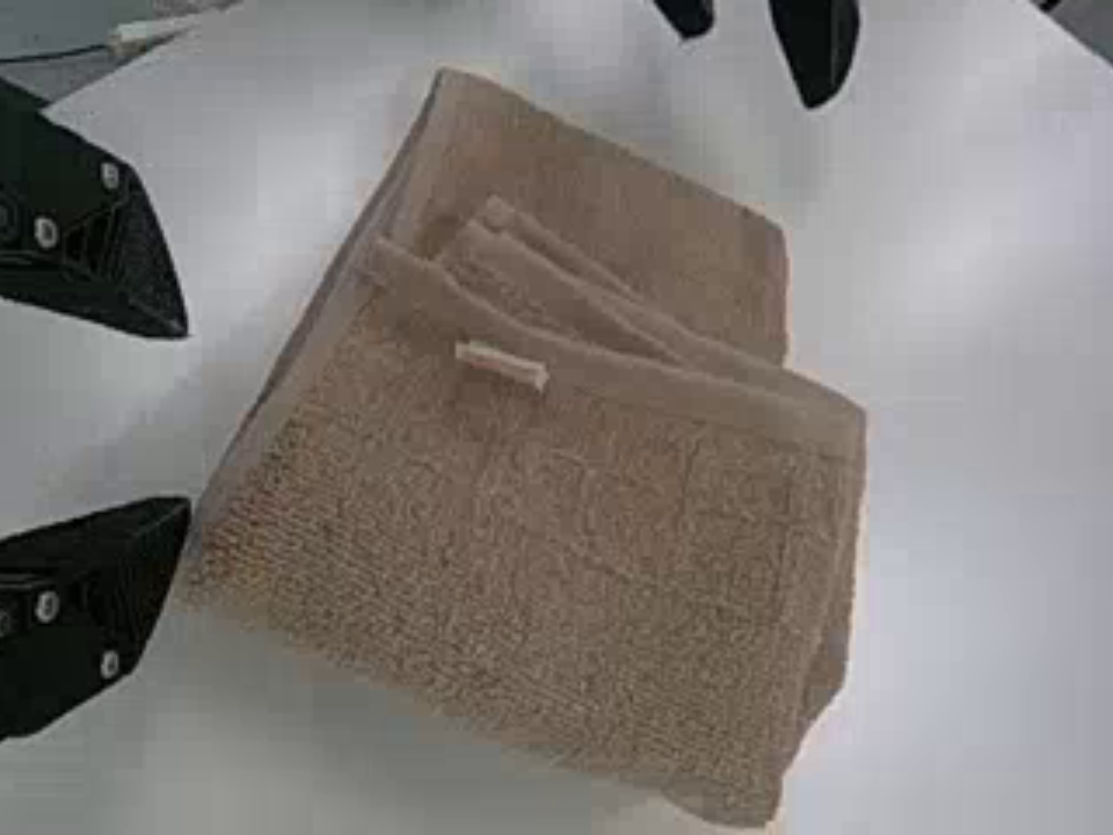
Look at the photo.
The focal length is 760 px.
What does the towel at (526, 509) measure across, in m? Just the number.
0.202
